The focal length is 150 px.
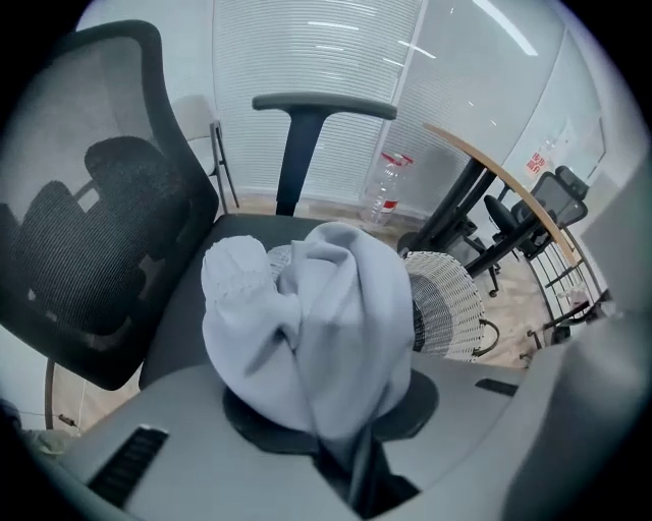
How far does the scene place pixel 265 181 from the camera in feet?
3.683

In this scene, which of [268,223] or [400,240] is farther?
[400,240]

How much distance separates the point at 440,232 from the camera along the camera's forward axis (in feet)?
3.486

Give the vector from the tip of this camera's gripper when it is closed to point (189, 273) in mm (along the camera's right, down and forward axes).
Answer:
(-316, -27, 168)

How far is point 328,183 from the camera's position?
1.141 m

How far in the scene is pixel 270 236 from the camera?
0.351m

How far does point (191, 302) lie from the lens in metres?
0.242

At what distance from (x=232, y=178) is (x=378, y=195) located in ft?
3.826

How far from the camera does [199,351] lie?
7.71 inches

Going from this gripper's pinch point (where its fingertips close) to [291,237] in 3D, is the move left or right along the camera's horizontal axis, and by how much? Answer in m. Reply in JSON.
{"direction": "left", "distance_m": 0.090}

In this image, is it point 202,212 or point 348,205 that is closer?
point 202,212

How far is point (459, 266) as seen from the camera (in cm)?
47.1

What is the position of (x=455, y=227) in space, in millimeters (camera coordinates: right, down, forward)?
(981, -261, 955)

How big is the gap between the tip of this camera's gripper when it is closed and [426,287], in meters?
0.654

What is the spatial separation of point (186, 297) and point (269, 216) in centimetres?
27.3

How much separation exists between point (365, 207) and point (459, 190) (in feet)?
2.180

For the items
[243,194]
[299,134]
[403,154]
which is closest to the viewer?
[299,134]

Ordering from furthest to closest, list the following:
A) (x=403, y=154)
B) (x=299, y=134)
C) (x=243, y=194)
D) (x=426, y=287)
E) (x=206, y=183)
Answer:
(x=243, y=194) → (x=403, y=154) → (x=426, y=287) → (x=206, y=183) → (x=299, y=134)

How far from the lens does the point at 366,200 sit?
3.559 ft

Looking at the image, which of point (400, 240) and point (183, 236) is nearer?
point (183, 236)

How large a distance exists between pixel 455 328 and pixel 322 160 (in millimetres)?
1230

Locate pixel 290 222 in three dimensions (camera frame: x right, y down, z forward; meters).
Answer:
(-0.091, -0.100, 0.378)

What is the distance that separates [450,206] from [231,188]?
132.8cm

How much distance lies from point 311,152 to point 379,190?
81.8cm

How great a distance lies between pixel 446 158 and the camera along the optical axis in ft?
2.731

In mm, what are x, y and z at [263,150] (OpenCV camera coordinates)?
(-454, -801, 912)

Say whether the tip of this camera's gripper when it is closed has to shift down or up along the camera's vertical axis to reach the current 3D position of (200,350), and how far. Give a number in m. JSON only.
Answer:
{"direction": "down", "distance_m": 0.100}
